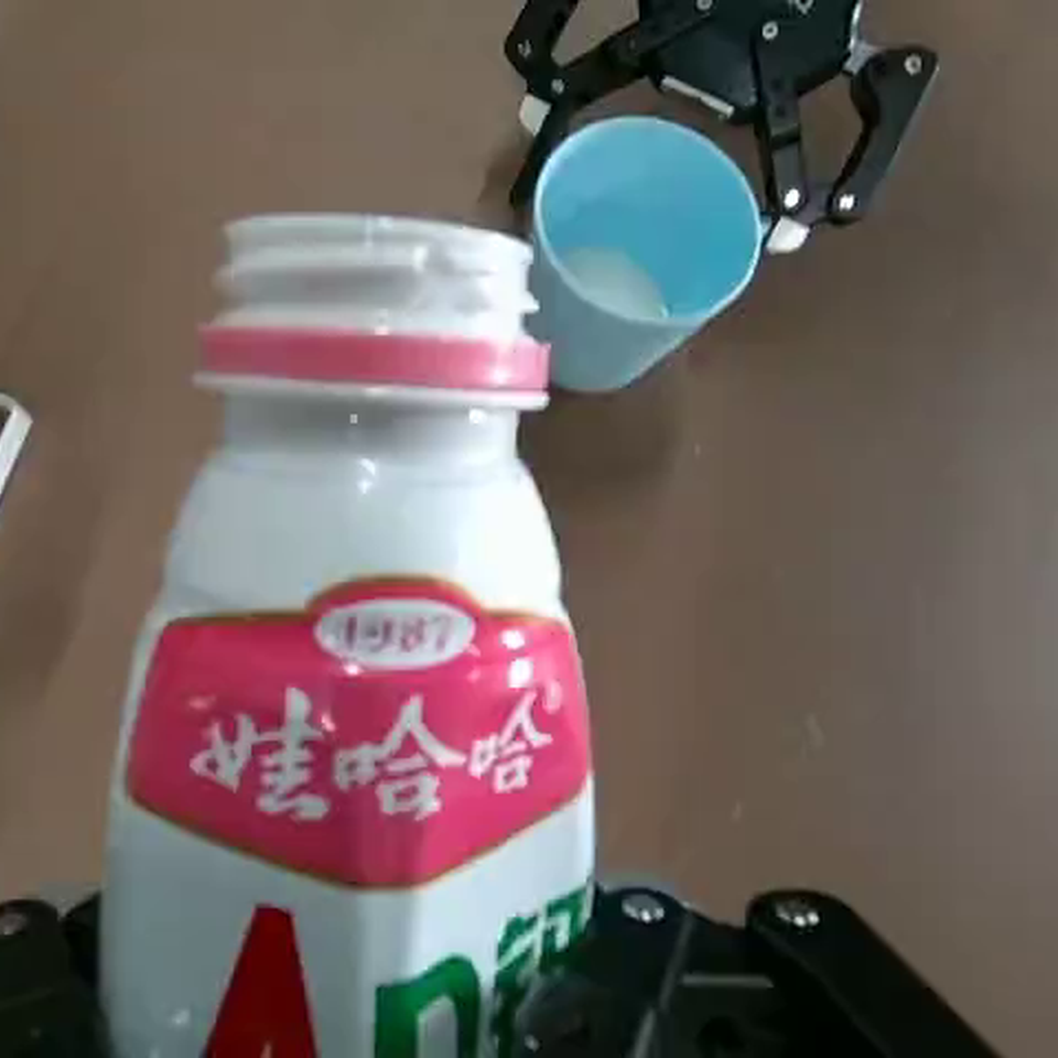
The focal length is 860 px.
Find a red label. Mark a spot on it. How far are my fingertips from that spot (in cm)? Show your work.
Where the fingertips would meet: pixel (386, 818), depth ≈ 15.6 cm
Red label: pixel (364, 728), depth ≈ 7.7 cm
Ahead = object depth − fingertip depth = 7.7 − 15.6 = -7.9 cm
Right of the fingertips ≈ 0.2 cm
Down from the fingertips ≈ -3.4 cm
Distance = √(ahead² + right² + down²) = √((-7.9)² + 0.2² + (-3.4)²) = 8.6 cm
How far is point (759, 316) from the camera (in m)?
0.37
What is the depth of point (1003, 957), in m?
0.32
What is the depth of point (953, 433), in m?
0.37
